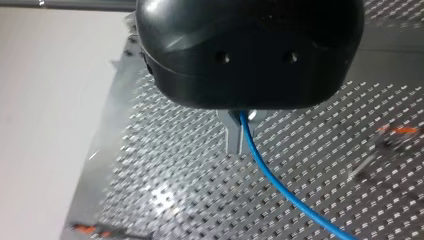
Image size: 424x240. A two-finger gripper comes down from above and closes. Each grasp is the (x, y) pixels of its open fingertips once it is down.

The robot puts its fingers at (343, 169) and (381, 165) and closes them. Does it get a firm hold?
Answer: Yes

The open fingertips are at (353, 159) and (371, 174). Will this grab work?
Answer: Yes

